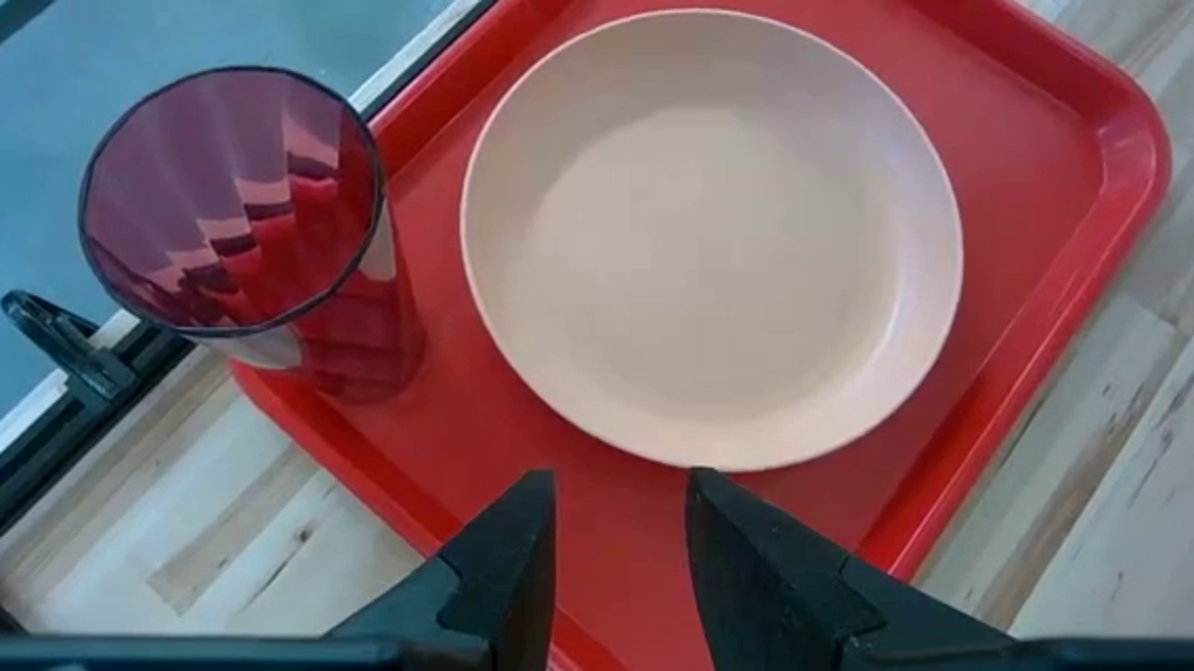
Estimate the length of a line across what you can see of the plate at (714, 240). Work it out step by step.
Physical size ≈ 25.0 cm
Edges: (463, 212), (961, 266)
Size in pixels = √((961 − 463)² + (266 − 212)²) = 501 px
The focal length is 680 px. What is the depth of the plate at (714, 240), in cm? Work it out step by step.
Depth = focal length × physical size ÷ size in pixels = 680 × 25.0 ÷ 501 = 33.9 cm
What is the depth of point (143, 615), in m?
0.32
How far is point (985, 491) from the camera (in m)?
0.35
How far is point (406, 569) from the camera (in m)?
0.33
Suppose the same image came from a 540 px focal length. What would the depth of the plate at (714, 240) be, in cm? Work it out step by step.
Depth = focal length × physical size ÷ size in pixels = 540 × 25.0 ÷ 501 = 26.9 cm
